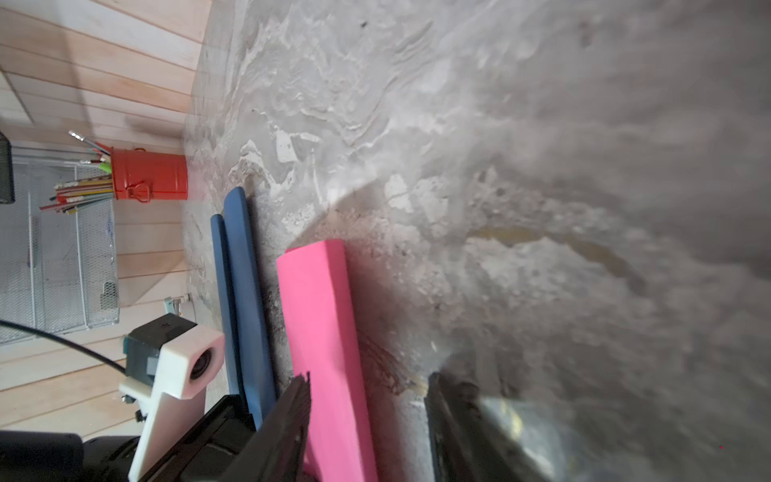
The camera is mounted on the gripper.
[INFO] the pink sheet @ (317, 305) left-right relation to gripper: left
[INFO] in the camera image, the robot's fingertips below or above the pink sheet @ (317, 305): below
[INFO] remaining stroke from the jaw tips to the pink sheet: 42 mm
